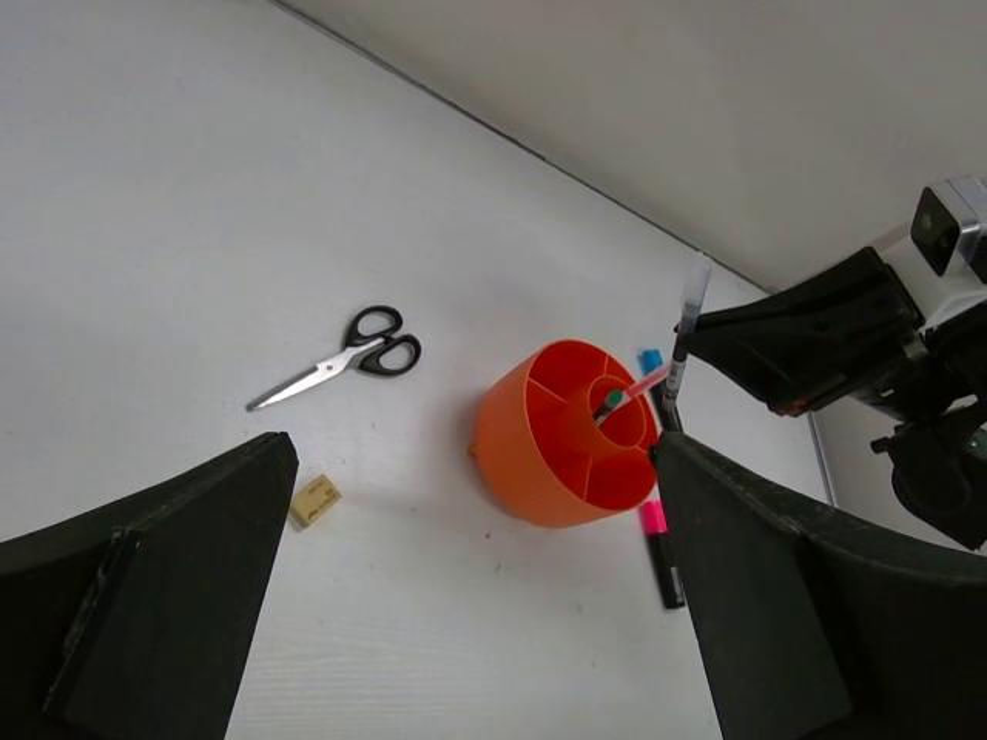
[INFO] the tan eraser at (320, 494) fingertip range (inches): 12.0
